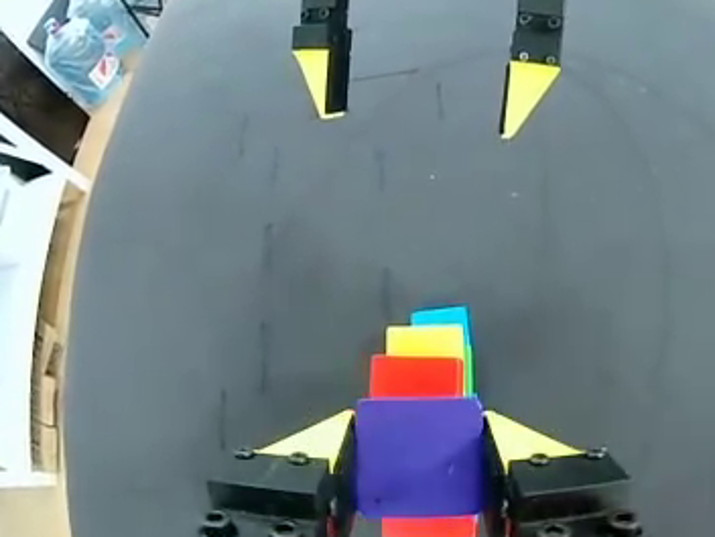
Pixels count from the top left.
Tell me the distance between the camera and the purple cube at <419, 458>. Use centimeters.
Roughly 9.5 cm.

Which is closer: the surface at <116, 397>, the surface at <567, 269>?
The surface at <567, 269>.

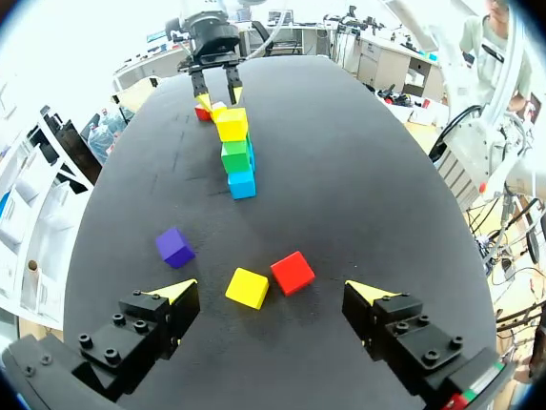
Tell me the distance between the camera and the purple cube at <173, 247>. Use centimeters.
Roughly 19.4 cm.

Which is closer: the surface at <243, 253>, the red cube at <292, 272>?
The red cube at <292, 272>.

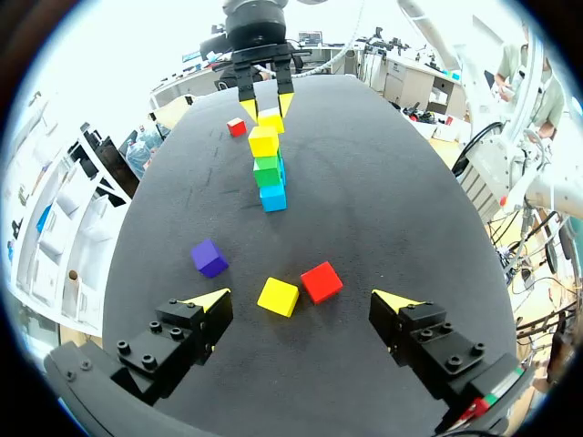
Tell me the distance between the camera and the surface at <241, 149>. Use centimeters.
Roughly 34.6 cm.

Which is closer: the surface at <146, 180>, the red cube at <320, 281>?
The red cube at <320, 281>.

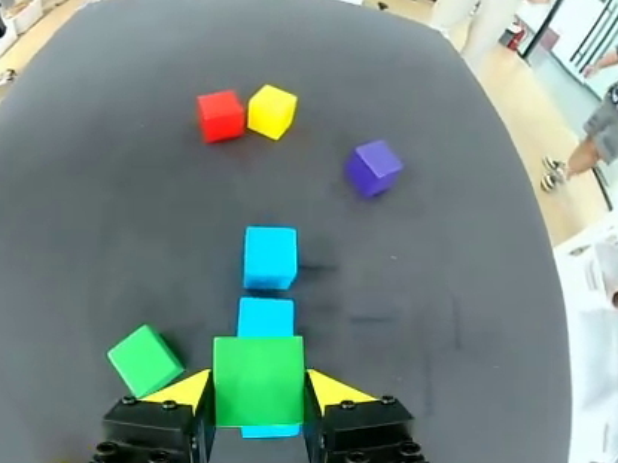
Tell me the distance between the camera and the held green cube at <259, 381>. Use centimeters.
Roughly 9.0 cm.

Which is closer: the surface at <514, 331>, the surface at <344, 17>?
The surface at <514, 331>.

